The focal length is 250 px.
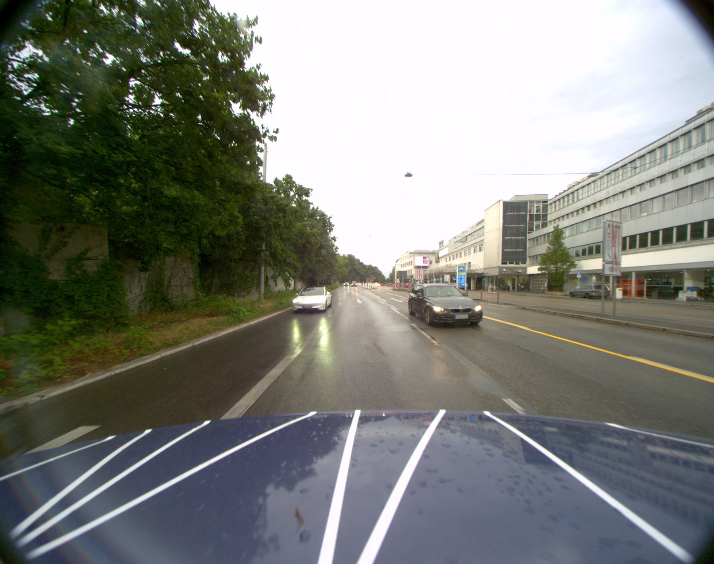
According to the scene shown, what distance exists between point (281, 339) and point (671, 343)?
10527 millimetres

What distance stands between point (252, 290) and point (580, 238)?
44748 millimetres

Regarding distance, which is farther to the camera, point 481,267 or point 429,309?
point 481,267

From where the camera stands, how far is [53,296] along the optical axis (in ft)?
21.4

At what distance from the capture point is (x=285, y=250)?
2310 cm

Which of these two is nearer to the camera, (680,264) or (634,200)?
(680,264)

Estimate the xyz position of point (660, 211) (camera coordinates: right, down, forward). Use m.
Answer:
(30.78, -7.42, 25.54)

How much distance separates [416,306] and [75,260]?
1078cm

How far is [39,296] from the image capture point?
609 cm

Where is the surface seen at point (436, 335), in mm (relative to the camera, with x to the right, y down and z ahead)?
(2426, 1568, 7752)

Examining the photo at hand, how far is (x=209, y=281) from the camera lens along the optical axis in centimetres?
1581

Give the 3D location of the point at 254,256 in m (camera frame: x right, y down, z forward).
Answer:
(-7.43, -2.01, 17.93)

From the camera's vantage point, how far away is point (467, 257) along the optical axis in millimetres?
73760

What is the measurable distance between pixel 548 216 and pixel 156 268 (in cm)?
6310

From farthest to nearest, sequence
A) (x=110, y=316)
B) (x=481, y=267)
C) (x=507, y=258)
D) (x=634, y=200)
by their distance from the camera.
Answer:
(x=481, y=267), (x=507, y=258), (x=634, y=200), (x=110, y=316)

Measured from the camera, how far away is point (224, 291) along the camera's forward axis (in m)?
16.5

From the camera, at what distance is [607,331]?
26.5 feet

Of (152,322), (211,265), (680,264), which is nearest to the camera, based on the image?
(152,322)

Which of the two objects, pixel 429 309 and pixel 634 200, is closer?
pixel 429 309

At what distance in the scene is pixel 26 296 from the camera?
5.93m

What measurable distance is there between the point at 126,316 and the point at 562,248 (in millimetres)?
47010

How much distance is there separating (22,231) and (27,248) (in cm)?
42

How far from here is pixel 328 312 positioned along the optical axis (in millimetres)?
14414
